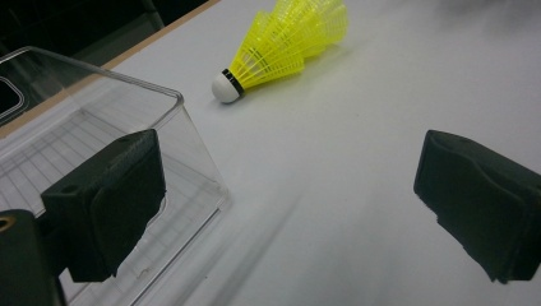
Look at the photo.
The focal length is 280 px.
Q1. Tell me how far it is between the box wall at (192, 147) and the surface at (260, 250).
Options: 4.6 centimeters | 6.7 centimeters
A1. 6.7 centimeters

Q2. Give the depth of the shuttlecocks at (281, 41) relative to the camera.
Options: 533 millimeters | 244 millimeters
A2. 244 millimeters

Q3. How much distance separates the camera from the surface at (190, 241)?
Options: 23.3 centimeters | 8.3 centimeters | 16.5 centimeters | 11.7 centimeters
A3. 16.5 centimeters

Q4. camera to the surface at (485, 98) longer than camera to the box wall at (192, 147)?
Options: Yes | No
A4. Yes

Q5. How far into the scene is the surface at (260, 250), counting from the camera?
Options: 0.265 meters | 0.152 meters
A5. 0.152 meters

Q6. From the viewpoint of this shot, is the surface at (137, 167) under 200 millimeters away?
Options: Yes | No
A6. Yes

